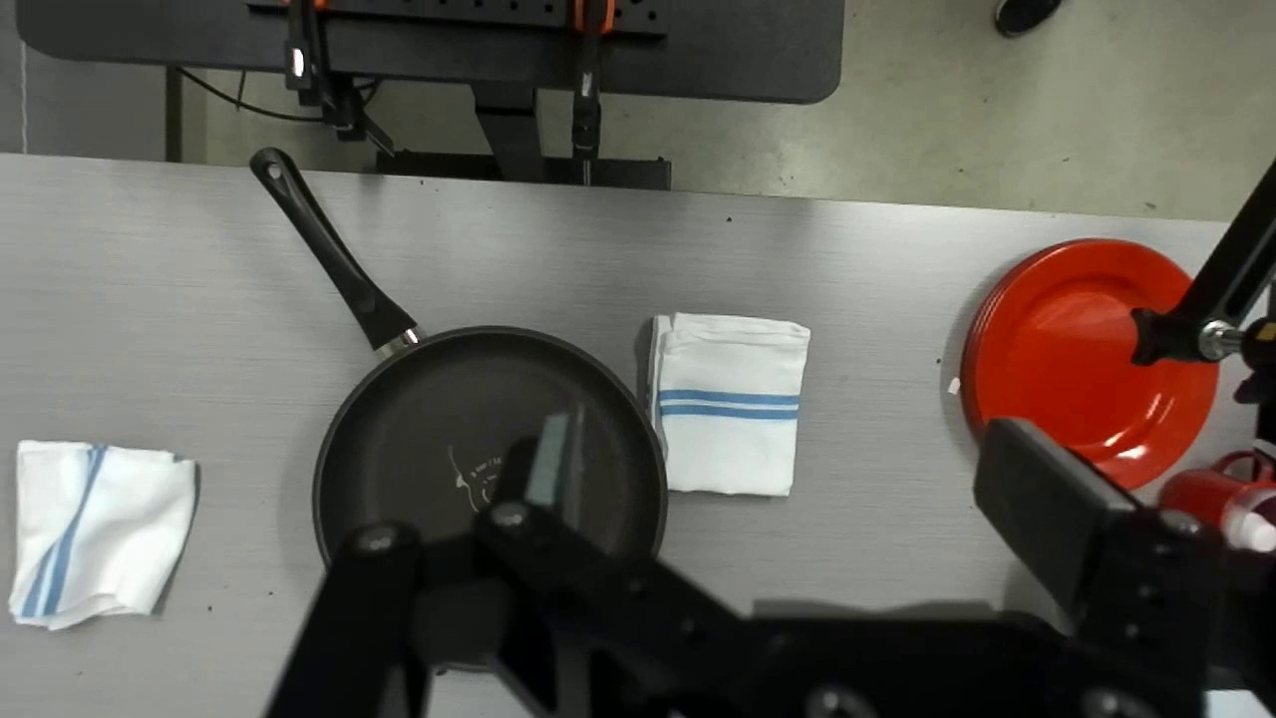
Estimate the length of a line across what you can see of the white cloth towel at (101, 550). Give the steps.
Real size ≈ 13.7 cm
Endpoints: (98, 614), (107, 447)
Apparent size = √((107 - 98)² + (614 - 447)²) = 167 px
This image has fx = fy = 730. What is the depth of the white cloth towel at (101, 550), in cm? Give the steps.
Distance from the camera = focal length × real size / apparent size = 730 × 13.7 / 167 = 59.9 cm
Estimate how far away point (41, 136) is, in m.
1.08
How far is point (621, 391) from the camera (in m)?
0.64
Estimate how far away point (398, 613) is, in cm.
9.3
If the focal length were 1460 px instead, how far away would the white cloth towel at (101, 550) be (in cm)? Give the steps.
Distance from the camera = focal length × real size / apparent size = 1460 × 13.7 / 167 = 119.8 cm
